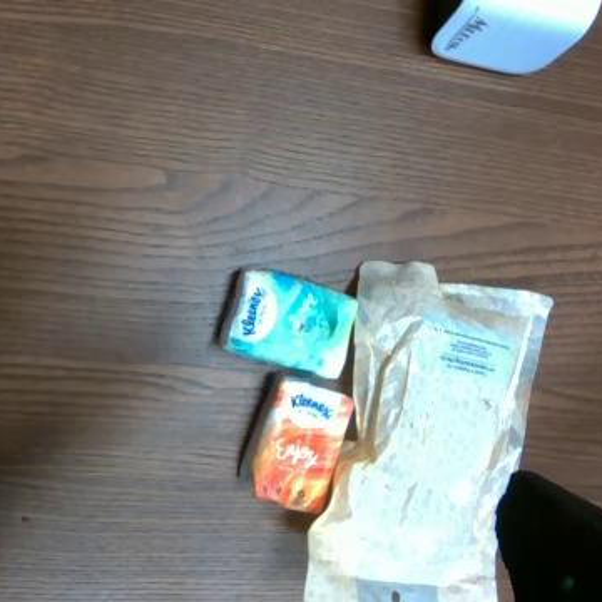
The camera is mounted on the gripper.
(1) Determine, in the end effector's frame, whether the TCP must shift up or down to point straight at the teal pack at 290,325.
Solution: down
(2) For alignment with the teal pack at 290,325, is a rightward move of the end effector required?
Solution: yes
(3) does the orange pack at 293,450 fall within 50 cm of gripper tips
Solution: yes
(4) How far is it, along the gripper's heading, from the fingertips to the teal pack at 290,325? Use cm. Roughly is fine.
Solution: about 22 cm
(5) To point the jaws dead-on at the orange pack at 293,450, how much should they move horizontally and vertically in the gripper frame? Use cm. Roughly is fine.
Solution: right 3 cm; down 15 cm
